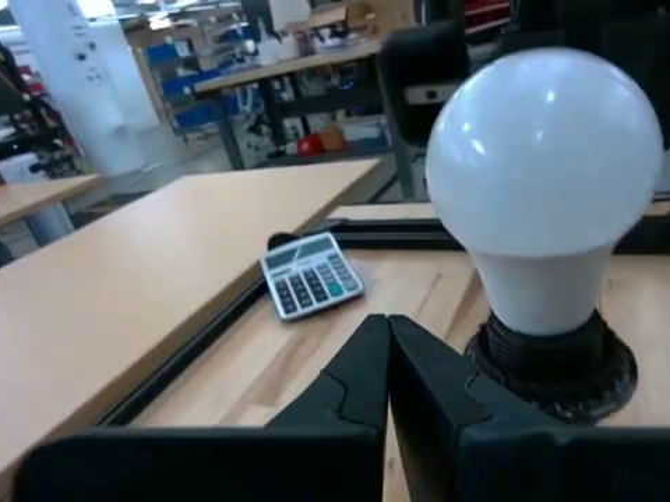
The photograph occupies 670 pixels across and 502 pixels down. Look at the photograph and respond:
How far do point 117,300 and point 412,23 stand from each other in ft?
7.739

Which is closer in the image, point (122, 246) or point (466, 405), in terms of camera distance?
point (466, 405)

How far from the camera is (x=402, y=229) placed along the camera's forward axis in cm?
75.6

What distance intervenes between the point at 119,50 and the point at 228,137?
327.5 centimetres

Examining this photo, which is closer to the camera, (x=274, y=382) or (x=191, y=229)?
(x=274, y=382)

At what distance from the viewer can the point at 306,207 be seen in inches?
39.36

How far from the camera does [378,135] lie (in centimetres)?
292.1

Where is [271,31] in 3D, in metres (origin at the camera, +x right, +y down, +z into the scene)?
(-0.434, -1.506, 3.105)

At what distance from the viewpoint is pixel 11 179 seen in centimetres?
215.5

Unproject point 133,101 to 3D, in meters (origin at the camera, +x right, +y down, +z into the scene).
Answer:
(-2.441, -1.817, 5.517)

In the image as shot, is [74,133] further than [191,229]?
Yes

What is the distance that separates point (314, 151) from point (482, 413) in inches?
127.64

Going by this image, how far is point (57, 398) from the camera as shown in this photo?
1.825 feet

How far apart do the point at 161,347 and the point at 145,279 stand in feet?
0.847

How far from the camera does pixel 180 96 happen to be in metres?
5.656

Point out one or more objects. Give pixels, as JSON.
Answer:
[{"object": "black socket", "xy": [552, 366]}]

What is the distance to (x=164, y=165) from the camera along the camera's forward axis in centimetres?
556.5

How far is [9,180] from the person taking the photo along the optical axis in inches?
84.79
